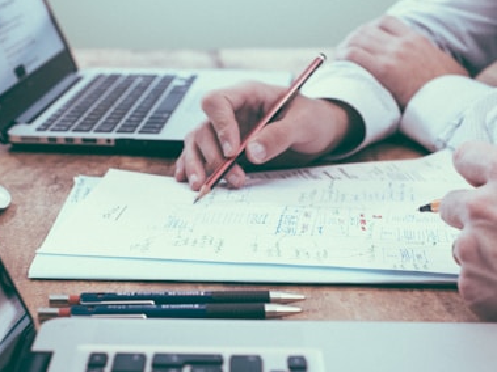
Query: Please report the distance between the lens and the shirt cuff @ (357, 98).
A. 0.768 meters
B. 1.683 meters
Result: A. 0.768 meters
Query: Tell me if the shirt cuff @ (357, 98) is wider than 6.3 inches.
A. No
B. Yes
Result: A. No
